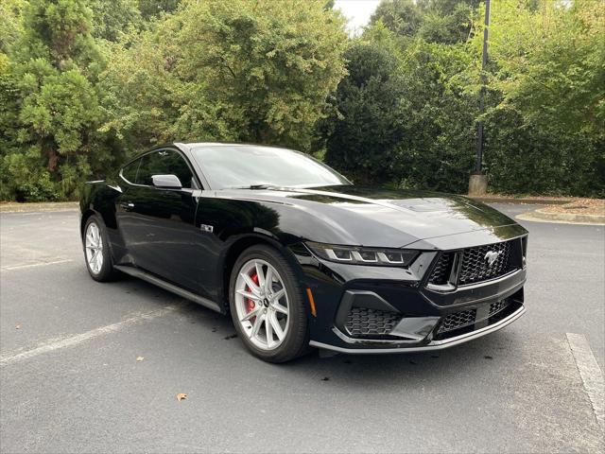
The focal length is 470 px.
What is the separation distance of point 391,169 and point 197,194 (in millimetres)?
17312

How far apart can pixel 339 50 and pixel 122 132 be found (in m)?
8.07

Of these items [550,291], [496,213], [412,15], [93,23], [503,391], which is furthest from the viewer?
[412,15]

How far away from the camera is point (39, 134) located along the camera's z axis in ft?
50.4

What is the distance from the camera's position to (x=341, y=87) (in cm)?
2034

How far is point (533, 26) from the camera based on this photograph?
13859 millimetres

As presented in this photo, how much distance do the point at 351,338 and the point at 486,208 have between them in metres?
1.71

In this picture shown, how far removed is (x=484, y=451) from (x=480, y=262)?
3.71 feet

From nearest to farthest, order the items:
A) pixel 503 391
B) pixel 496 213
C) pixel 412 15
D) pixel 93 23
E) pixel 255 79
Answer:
pixel 503 391
pixel 496 213
pixel 255 79
pixel 93 23
pixel 412 15

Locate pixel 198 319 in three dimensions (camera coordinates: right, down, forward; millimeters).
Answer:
(-886, 789, 4062)

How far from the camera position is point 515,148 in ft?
54.5

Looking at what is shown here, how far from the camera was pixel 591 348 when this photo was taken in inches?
135

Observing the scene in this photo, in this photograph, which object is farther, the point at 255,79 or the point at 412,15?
the point at 412,15

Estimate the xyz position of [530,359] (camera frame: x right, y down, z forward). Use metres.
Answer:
(1.56, 0.90, 3.23)

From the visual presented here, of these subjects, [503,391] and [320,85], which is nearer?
[503,391]

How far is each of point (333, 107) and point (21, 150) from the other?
451 inches

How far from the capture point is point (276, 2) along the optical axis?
49.5 ft

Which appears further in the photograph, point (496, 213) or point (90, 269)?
point (90, 269)

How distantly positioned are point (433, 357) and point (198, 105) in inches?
546

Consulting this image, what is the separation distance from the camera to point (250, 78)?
49.3 ft

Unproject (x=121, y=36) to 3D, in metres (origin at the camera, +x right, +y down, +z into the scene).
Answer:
(-6.99, -7.36, 18.33)

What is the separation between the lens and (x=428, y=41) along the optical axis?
101ft

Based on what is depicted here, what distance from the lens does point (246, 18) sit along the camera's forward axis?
1433 cm
